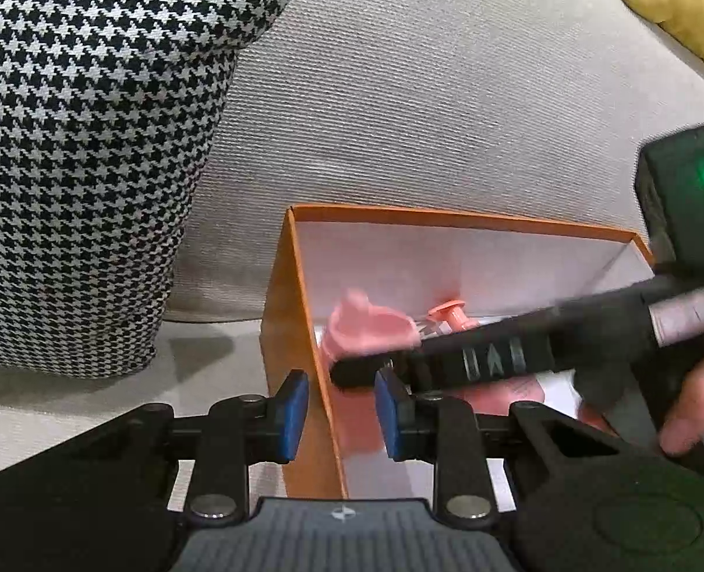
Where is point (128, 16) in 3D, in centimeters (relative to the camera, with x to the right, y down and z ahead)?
(-7.0, -8.5, 10.5)

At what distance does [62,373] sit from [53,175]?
0.15 metres

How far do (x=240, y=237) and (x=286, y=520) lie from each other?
227 millimetres

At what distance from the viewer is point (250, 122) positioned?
8.92 inches

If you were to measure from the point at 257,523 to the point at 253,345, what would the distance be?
24.5 cm

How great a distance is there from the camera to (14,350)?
0.615ft

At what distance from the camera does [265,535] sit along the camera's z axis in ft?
0.18

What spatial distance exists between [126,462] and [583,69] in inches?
13.45

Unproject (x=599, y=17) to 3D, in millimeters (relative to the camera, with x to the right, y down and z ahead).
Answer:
(190, -201, 246)

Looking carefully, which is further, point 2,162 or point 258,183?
point 258,183

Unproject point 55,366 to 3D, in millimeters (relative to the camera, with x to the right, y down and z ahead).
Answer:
(-170, 47, 207)

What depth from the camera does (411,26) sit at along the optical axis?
0.717 ft

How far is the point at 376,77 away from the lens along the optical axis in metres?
0.23

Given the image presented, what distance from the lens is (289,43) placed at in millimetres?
208

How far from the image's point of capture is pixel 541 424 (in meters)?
0.09

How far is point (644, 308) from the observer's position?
12.8cm

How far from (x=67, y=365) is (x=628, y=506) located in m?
0.26

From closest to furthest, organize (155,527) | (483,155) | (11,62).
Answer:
(155,527) < (11,62) < (483,155)

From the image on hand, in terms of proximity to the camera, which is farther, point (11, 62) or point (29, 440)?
point (29, 440)

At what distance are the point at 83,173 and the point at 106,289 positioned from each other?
66 millimetres

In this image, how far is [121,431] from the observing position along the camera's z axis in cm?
8.0

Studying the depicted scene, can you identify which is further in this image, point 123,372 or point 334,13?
point 123,372

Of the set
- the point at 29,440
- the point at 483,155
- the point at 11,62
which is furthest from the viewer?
the point at 483,155
